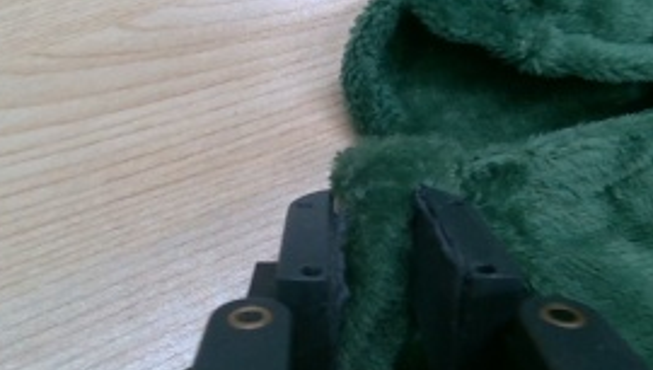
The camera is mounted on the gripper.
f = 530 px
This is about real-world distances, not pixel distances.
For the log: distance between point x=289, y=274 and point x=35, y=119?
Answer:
Just about 0.084 m.
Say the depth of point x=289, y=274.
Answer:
0.070 m.
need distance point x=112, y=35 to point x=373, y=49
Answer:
I get 0.066 m.
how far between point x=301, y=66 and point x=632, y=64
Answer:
Straight line: 0.076 m.
